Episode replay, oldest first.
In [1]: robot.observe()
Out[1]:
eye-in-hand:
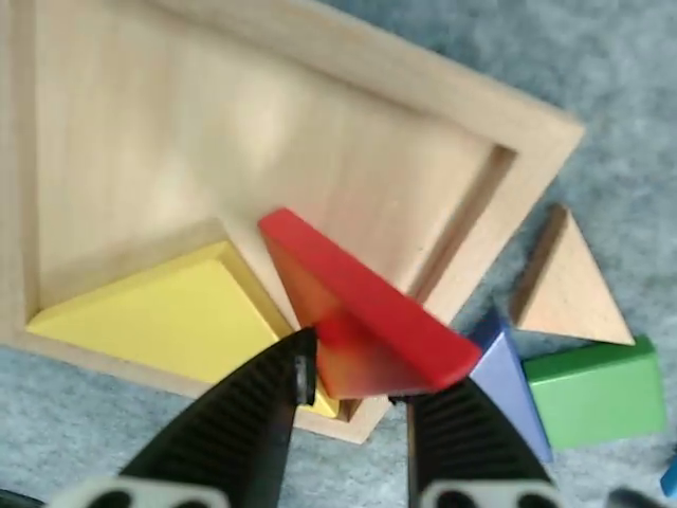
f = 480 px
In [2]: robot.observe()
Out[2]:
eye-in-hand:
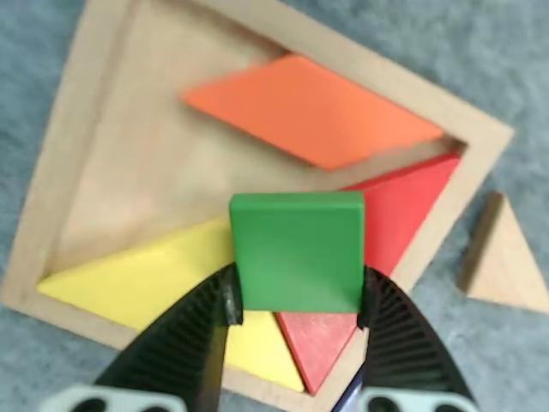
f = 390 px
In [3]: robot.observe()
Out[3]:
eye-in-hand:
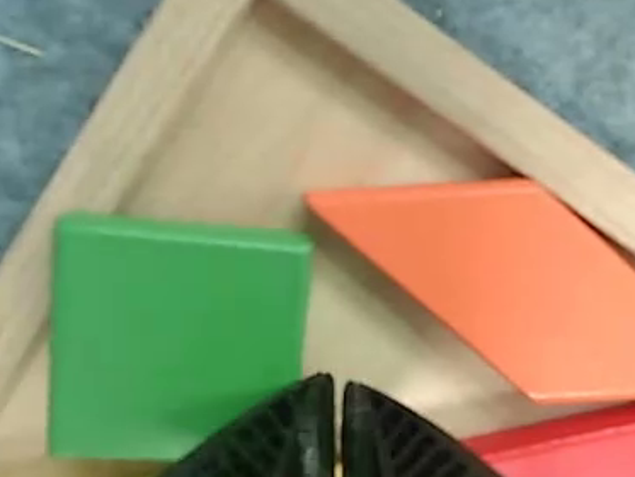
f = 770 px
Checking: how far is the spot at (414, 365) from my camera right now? ~124 mm
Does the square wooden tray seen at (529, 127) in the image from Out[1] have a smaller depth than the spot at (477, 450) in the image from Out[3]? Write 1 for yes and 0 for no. 1
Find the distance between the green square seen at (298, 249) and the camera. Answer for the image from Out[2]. ~104 mm
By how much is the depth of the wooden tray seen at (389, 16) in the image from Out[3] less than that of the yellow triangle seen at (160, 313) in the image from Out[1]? 21 mm
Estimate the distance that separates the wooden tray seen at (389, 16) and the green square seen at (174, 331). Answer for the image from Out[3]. ~55 mm
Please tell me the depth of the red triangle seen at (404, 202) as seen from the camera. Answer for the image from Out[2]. ~115 mm
